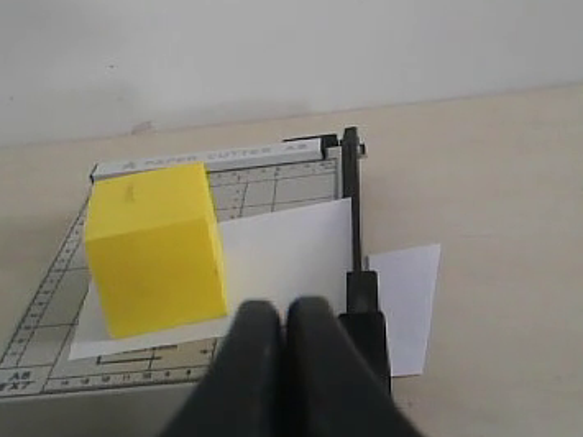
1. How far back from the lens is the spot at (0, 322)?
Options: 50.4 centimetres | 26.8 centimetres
50.4 centimetres
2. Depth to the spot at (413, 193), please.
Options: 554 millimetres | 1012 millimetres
554 millimetres
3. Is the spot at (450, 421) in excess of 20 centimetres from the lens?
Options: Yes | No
Yes
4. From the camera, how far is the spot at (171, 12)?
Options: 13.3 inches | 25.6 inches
25.6 inches
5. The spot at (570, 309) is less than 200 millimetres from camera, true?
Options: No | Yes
No
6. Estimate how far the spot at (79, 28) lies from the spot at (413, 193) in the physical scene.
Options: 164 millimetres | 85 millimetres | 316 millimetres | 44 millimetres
316 millimetres
